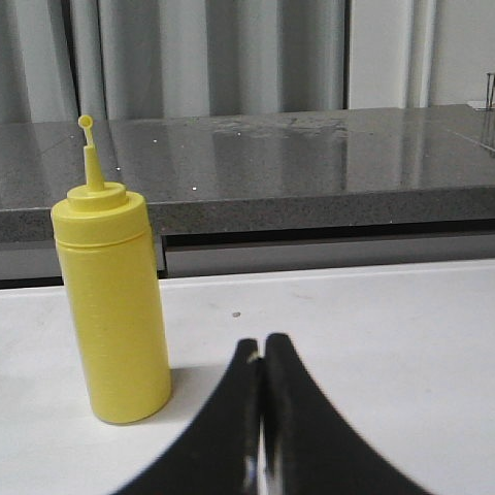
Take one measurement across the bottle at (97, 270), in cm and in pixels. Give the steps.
Physical size ≈ 6.2 cm
Opposite edges: (63, 278), (155, 259)
Size in pixels = √((155 − 63)² + (278 − 259)²) = 94 px
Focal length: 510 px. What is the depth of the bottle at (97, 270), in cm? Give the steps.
Depth = focal length × physical size ÷ size in pixels = 510 × 6.2 ÷ 94 = 33.6 cm
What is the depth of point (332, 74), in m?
1.162
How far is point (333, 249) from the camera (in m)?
0.613
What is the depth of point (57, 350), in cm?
47.9
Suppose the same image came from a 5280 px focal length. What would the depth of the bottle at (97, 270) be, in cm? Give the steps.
Depth = focal length × physical size ÷ size in pixels = 5280 × 6.2 ÷ 94 = 348.3 cm
